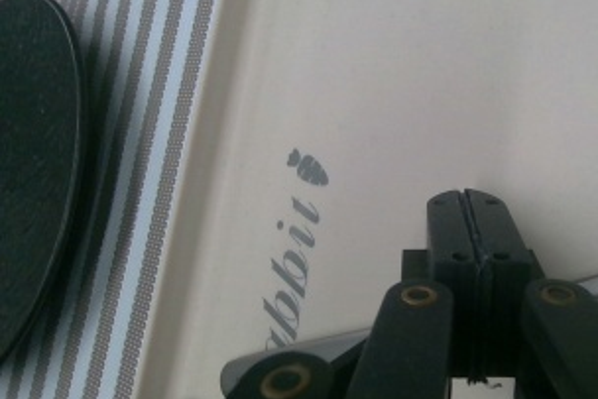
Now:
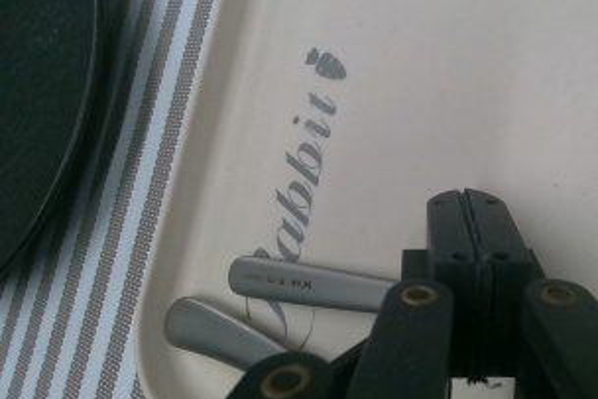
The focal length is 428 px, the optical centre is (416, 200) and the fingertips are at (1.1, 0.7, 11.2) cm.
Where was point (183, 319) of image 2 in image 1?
out of view
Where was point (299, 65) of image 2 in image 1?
[281, 167]
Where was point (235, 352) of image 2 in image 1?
out of view
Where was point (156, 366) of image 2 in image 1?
out of view
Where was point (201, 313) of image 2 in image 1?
out of view
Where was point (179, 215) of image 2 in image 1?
[168, 320]
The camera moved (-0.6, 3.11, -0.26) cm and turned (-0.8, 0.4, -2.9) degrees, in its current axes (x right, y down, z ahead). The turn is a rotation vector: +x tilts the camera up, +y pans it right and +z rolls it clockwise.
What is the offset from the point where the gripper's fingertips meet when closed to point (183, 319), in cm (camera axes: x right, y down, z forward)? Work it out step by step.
Match in image 1: out of view, so can't triangulate
Estimated depth ≈ 14.5 cm
Right of the camera = (x - centre x) · depth / focal length = (183 - 416) · 14.5 / 428 = -7.9 cm
Down from the camera = (y - centre y) · depth / focal length = (319 - 200) · 14.5 / 428 = 4.0 cm
Offset = (right, down, depth) - fingertips = (-7.9, 4.0, 14.5) - (1.1, 0.7, 11.2) = (-9.0, 3.3, 3.3) cm
Between the fingers? no
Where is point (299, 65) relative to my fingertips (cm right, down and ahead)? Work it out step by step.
Match in image 1: (281, 167)
Lens distortion: small
Corrected for the turn = (281, 167) rotated by (0.8, -0.4, 2.9) degrees = (280, 154)
Disparity in y = 154 - 65 = 89 px
Pixels from centre = 154 - 200 = -46 px
Depth = (focal length · move down - pixels from centre · move ahead) / disparity = (428 · 3.11 - (-46) · (-0.26)) / 89 = (1331.08 - 11.96) / 89 = 1319.12 / 89 = 14.8 cm
Right of the camera = (x - centre x) · depth / focal length = (299 - 416) · 14.8 / 428 = -4.0 cm
Down from the camera = (y - centre y) · depth / focal length = (65 - 200) · 14.8 / 428 = -4.7 cm
Offset = (right, down, depth) - fingertips = (-4.0, -4.7, 14.8) - (1.1, 0.7, 11.2) = (-5.1, -5.4, 3.6) cm
Between the fingers? no
